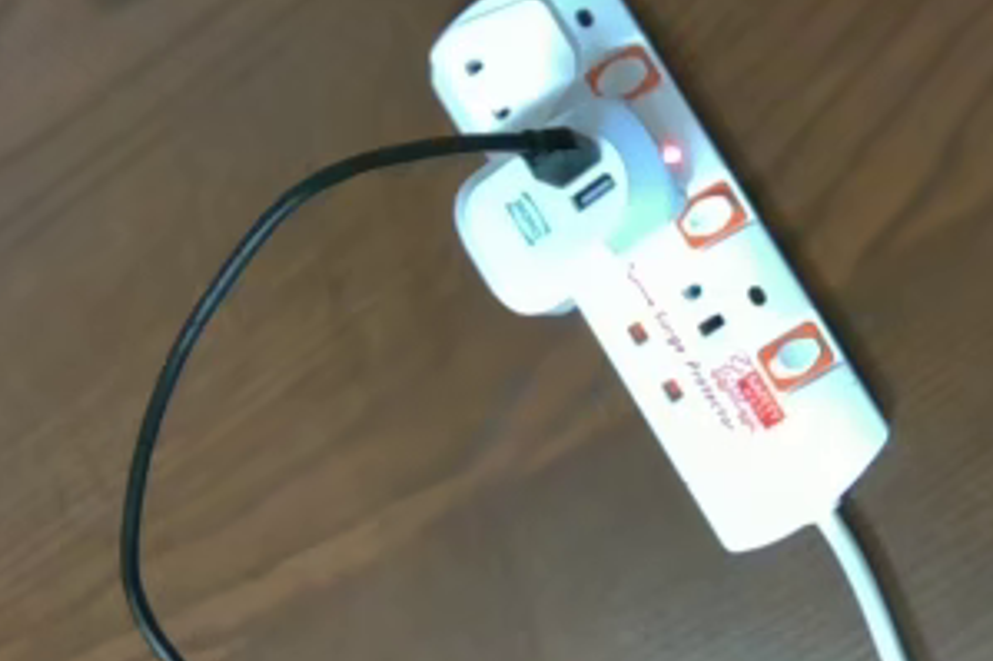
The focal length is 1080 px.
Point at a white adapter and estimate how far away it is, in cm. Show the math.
Position in the image: (616, 234)
Edge pixels: (472, 7), (797, 528)
Size in the image = √((797 - 472)² + (528 - 7)²) = 614 px
True size ≈ 20.6 cm
Depth = focal length × true size / size in the image = 1080 × 20.6 / 614 = 36.2 cm
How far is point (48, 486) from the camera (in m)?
0.47
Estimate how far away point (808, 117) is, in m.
0.36
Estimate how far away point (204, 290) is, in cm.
43.6
